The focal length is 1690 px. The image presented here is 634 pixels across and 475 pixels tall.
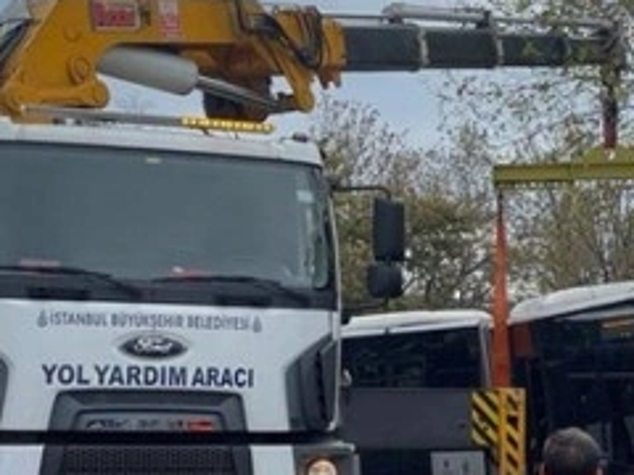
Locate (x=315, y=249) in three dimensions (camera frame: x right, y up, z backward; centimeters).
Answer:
(0, -7, -982)

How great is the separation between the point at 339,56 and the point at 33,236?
397cm

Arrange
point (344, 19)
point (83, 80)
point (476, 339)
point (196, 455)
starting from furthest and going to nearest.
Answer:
point (476, 339) > point (344, 19) > point (83, 80) > point (196, 455)

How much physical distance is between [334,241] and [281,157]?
58cm

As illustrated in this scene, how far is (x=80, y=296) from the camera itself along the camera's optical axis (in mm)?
9230

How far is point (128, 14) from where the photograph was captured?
11.5 meters

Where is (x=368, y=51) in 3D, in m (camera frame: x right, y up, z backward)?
(0.42, 1.48, -13.62)

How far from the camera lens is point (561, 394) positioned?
16564 mm

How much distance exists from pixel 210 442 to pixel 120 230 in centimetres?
127

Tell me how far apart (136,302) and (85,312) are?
0.27 meters

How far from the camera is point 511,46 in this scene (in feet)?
47.3

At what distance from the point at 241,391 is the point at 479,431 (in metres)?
3.98

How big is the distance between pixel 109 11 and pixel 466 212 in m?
33.0

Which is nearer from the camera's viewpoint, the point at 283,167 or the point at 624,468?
the point at 283,167

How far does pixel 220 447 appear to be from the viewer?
30.5 feet

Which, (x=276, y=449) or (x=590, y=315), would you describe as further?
(x=590, y=315)

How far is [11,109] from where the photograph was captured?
10.9 meters

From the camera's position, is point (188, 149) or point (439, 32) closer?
point (188, 149)

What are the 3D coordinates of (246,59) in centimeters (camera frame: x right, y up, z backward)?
(-49, 127, -1231)

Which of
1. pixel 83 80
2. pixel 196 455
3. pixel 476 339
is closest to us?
pixel 196 455

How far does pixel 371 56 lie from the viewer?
13634 millimetres

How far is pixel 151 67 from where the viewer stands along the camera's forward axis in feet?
38.6

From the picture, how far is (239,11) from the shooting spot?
12.0 m
